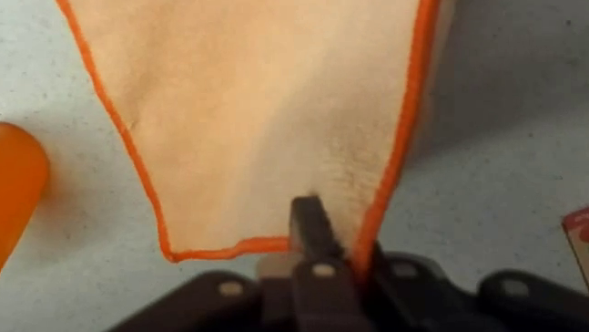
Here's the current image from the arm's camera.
Which of these two is further from the camera: pixel x=466, y=28, pixel x=406, y=229?
1. pixel x=466, y=28
2. pixel x=406, y=229
2
Compared with pixel x=527, y=312, is pixel x=514, y=15 closer to the camera?
1. No
2. Yes
1
Quick one: pixel x=199, y=247 or pixel x=538, y=281, which is farther out from the camera?
1. pixel x=199, y=247
2. pixel x=538, y=281
1
